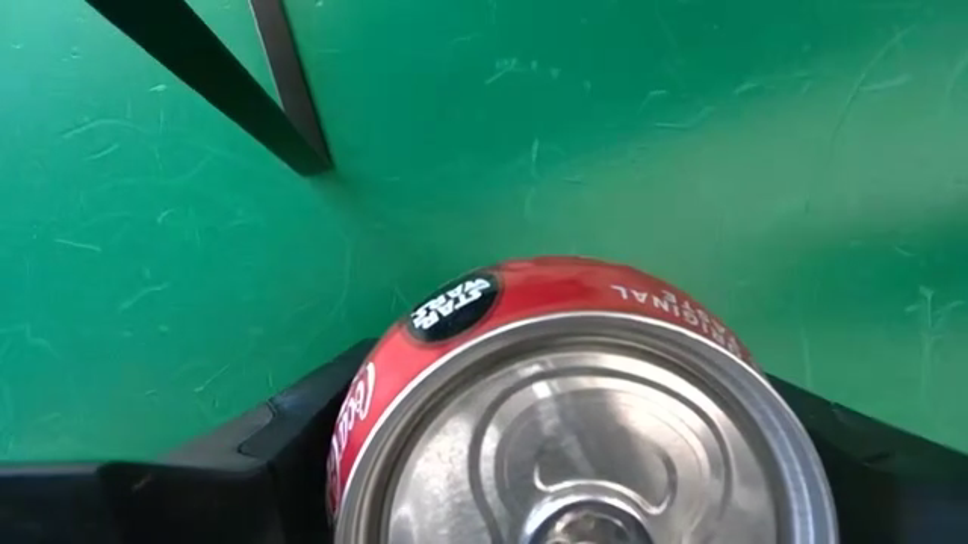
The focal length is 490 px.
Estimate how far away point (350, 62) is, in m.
0.174
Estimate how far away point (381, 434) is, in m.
0.062
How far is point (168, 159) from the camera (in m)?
0.170
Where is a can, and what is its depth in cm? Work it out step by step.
Position in the image: (566, 414)
Opposite edges: (345, 400), (781, 400)
Size in the image = 781 - 345 = 436 px
Actual size ~ 5.9 cm
Distance = focal length * actual size / size in the image = 490 * 5.9 / 436 = 6.6 cm
